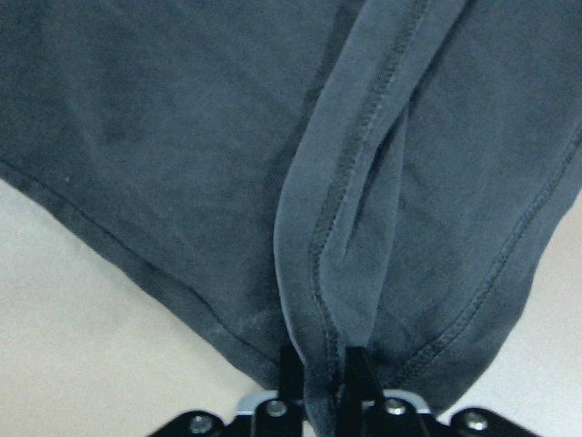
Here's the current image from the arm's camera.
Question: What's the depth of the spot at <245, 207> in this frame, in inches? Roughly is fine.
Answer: 6 in

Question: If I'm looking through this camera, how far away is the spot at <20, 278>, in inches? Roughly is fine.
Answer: 6 in

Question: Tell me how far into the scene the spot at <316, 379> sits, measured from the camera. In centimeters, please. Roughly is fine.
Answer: 14 cm

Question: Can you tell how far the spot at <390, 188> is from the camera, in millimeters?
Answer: 156 mm

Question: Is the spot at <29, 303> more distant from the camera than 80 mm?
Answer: yes

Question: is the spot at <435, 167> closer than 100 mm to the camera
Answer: no

